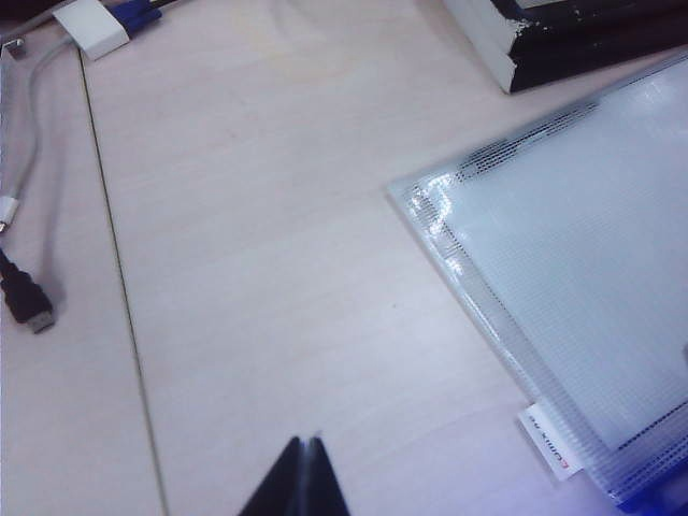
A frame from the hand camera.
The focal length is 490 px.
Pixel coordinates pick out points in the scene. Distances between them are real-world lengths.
spatial distance pixel (426,411) to pixel (192,174): 232 mm
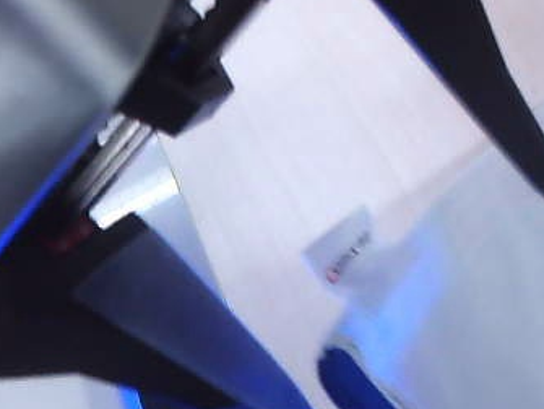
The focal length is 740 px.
spatial distance pixel (408,166) to pixel (474,309): 76 mm
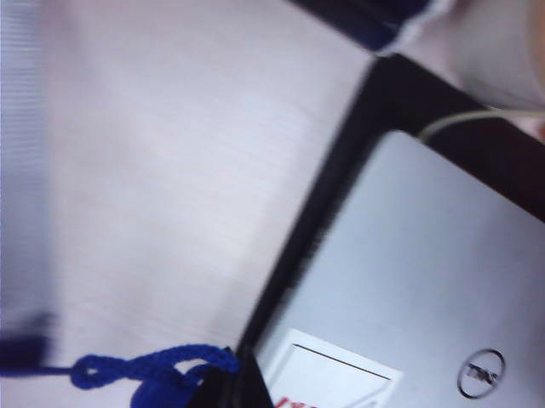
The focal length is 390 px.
spatial distance pixel (338,388) to pixel (424,47): 223 mm
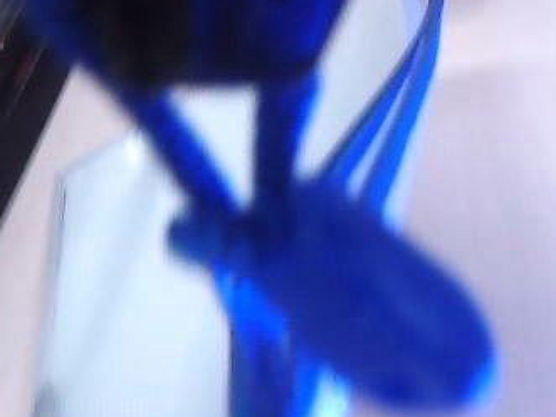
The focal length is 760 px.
spatial distance pixel (496,350) to pixel (130,296): 162 mm
